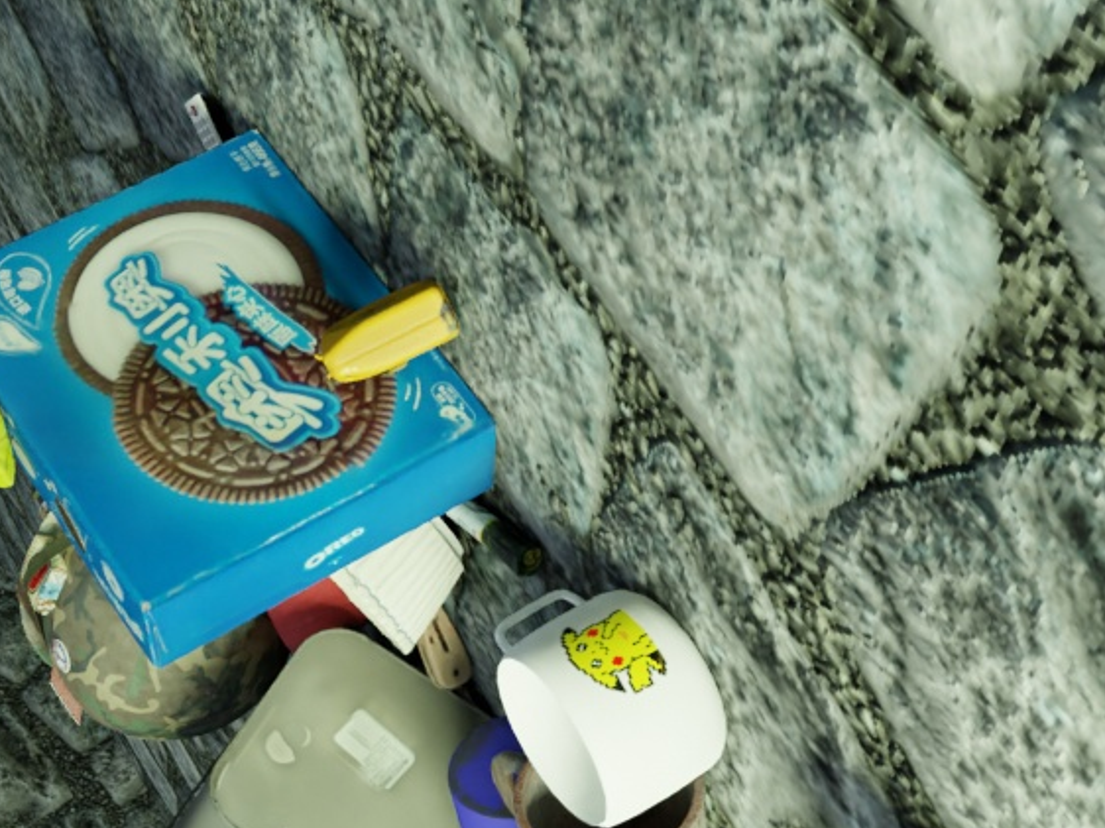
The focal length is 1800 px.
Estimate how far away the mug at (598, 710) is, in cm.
81.6
